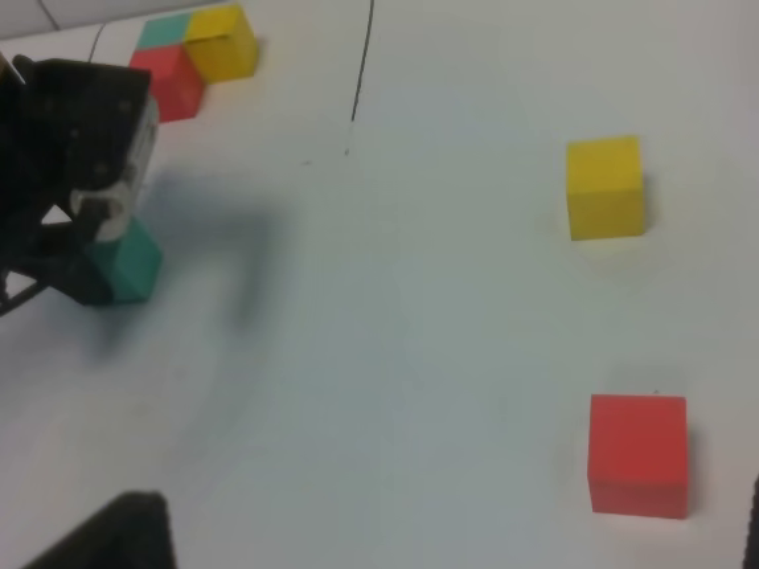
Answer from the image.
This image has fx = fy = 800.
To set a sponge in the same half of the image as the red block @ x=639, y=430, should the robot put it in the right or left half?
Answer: right
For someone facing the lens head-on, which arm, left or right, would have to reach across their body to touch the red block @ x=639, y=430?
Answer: right
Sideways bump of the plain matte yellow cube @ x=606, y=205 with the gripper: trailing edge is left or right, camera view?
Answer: left
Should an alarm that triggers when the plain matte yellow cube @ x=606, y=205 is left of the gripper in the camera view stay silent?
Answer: yes
